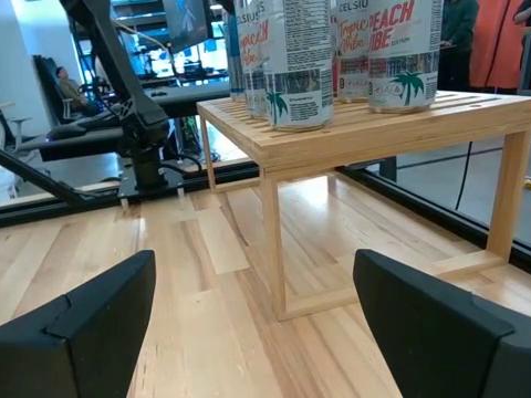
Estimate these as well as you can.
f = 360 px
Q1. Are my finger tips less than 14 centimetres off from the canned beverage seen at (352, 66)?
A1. Nope.

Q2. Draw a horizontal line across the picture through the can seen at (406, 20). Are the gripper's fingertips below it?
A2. Yep.

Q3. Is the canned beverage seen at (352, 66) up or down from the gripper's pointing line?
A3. Up.

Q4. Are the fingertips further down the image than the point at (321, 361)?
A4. Nope.

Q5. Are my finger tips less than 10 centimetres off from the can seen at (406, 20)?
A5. Nope.

